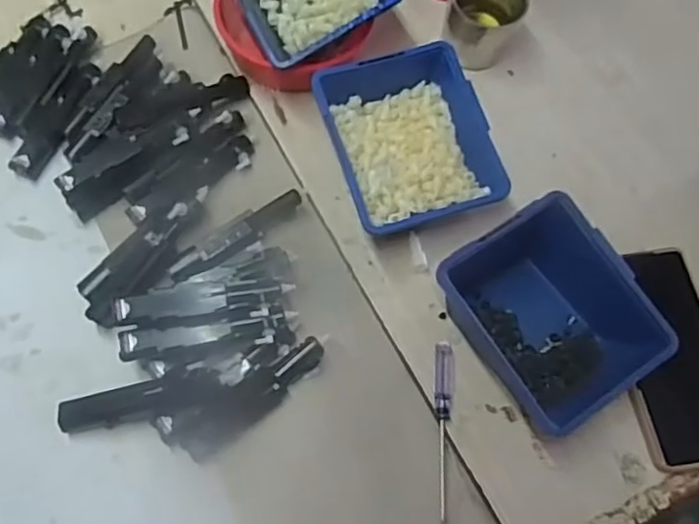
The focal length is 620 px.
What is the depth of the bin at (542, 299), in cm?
46.0
